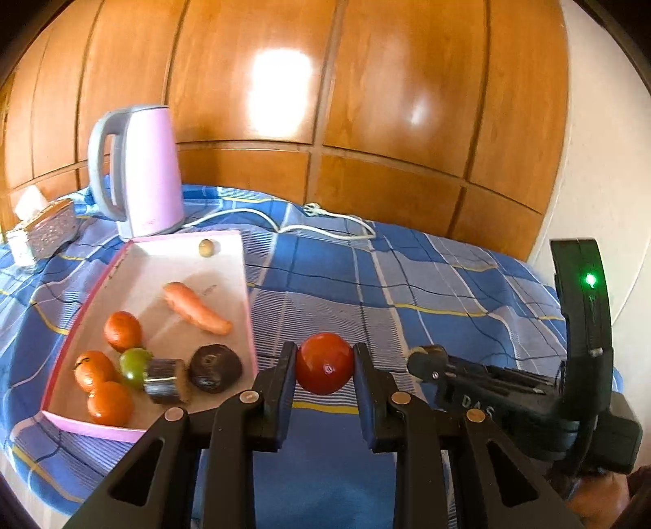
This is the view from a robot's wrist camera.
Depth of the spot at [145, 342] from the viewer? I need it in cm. 19.4 centimeters.
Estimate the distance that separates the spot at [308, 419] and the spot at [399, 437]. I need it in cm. 12.7 centimeters.
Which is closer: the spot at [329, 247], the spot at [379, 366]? The spot at [379, 366].
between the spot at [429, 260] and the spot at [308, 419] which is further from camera The spot at [429, 260].
